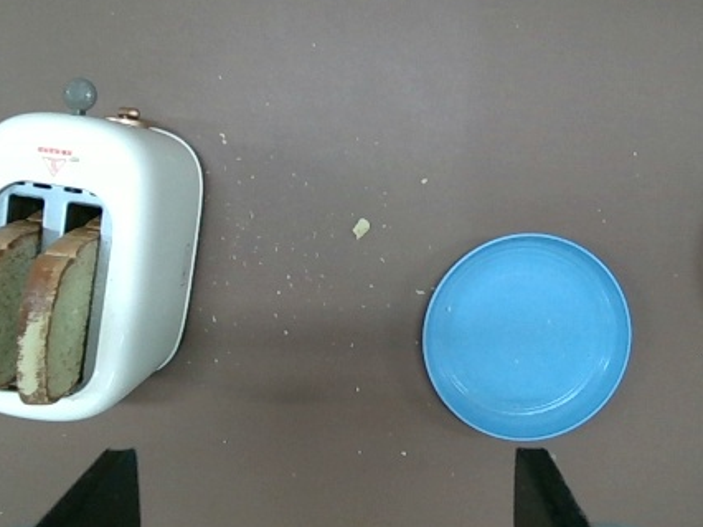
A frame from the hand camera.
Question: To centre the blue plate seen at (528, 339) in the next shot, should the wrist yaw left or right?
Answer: right

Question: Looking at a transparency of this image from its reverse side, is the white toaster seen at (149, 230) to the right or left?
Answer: right

